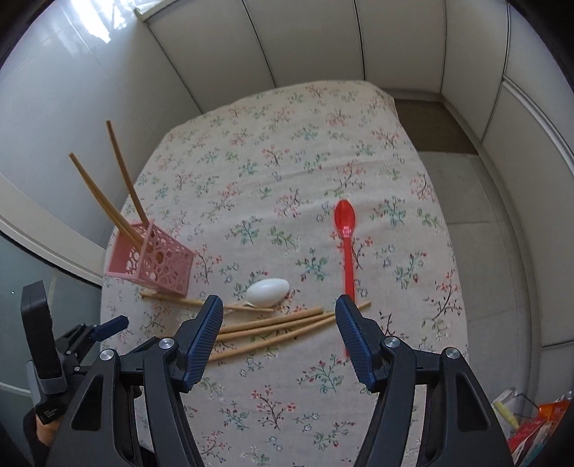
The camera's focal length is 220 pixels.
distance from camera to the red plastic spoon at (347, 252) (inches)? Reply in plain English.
Estimated at 10 inches.

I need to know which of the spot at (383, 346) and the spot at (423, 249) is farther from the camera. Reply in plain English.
The spot at (423, 249) is further.

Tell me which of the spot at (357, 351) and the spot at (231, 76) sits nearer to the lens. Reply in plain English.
Closer: the spot at (357, 351)

